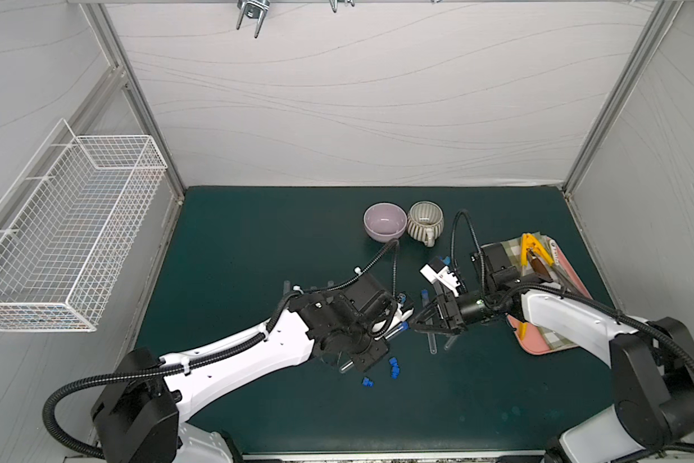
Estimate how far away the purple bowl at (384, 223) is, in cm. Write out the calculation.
Edge pixels: (362, 223), (406, 223)
Real size ≈ 11.7 cm
Size in the image = 406 - 362 = 44 px
Focal length ≈ 410 px
Depth = focal length × real size / size in the image = 410 × 11.7 / 44 = 109.0 cm
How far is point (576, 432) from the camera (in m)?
0.625
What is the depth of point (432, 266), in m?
0.816
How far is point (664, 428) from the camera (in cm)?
44.4
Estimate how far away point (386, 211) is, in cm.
112.2
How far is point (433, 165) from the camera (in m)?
1.218
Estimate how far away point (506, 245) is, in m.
1.091
